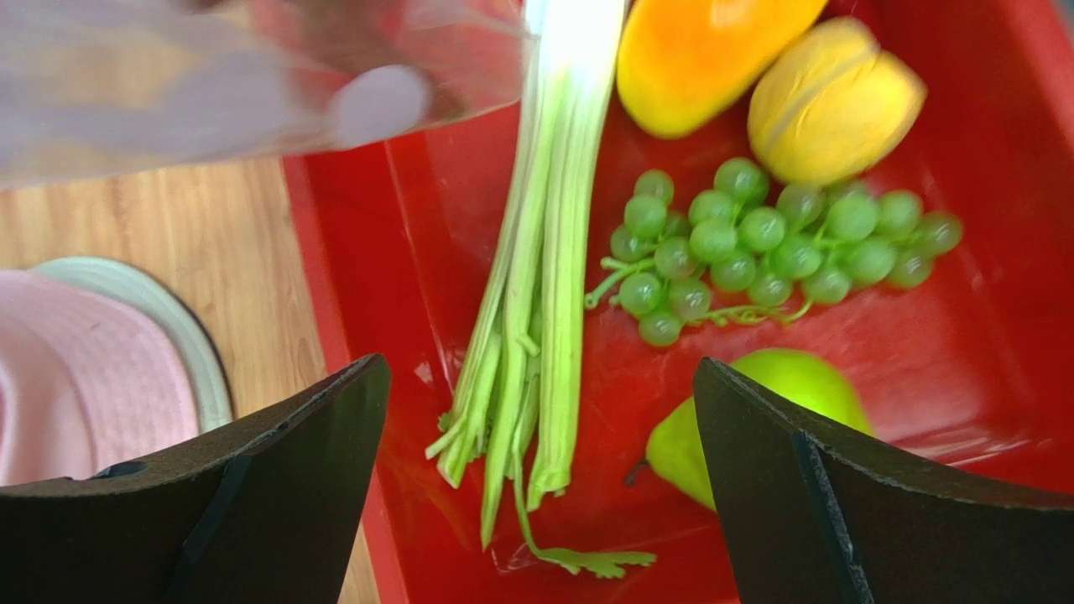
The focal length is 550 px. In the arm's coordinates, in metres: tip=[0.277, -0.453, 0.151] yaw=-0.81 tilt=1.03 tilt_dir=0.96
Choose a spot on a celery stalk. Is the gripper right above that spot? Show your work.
Celery stalk: at (555, 252)
Going straight down, the gripper lands at: (626, 377)
Error right in the picture ≈ -0.027 m
Error up in the picture ≈ 0.059 m
Picture right, in the arm's axes = (cos(yaw), sin(yaw)) = (cos(-0.81), sin(-0.81)) = (0.689, -0.724)
Picture up, in the arm's axes = (-sin(yaw), cos(yaw)) = (0.724, 0.689)
Move = error right · picture right + error up · picture up = -0.027 · (0.689, -0.724) + 0.059 · (0.724, 0.689) = (0.024, 0.060) m
New position = tip + move = (0.277, -0.453) + (0.024, 0.060) = (0.301, -0.393) m
Length of the move = √(0.024² + 0.060²) = 0.065 m
Lined up (within 0.02 m)? 0.065 ≥ 0.02, so no
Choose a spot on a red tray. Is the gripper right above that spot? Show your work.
Red tray: at (366, 252)
Going straight down, the gripper lands at: (626, 377)
Error right in the picture ≈ -0.120 m
Error up in the picture ≈ 0.061 m
Picture right, in the arm's axes = (cos(yaw), sin(yaw)) = (cos(-0.81), sin(-0.81)) = (0.689, -0.724)
Picture up, in the arm's axes = (-sin(yaw), cos(yaw)) = (0.724, 0.689)
Move = error right · picture right + error up · picture up = -0.120 · (0.689, -0.724) + 0.061 · (0.724, 0.689) = (-0.039, 0.129) m
New position = tip + move = (0.277, -0.453) + (-0.039, 0.129) = (0.238, -0.324) m
Length of the move = √((-0.039)² + 0.129²) = 0.135 m
Lined up (within 0.02 m)? 0.135 ≥ 0.02, so no
